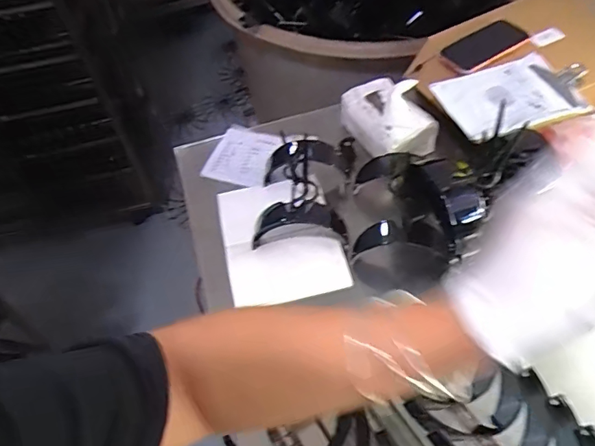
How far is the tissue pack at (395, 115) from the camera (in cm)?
82.8
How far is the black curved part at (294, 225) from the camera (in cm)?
72.3
